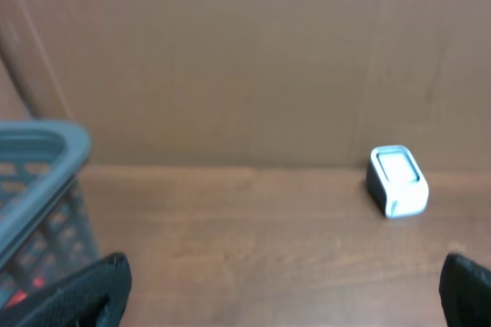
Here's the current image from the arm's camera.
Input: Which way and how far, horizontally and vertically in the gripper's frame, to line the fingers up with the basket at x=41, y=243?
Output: 17.9 cm left and 7.8 cm down
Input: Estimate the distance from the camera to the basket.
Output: 21.9 cm
